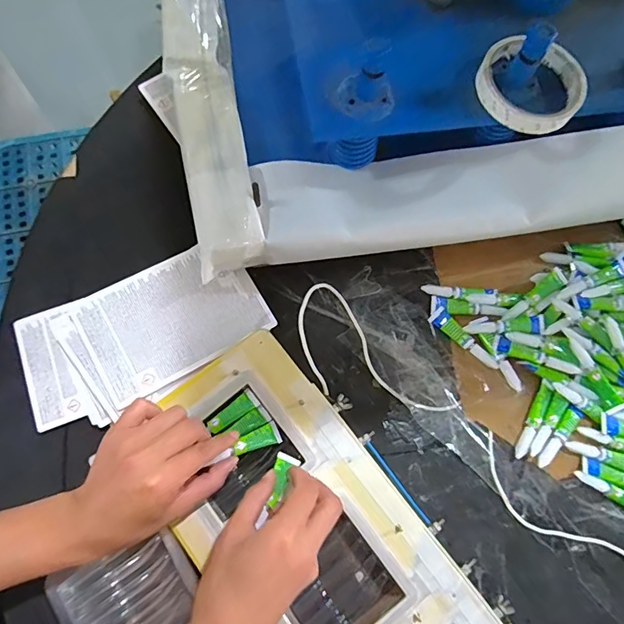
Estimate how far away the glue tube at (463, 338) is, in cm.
48.1
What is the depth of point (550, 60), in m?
0.391
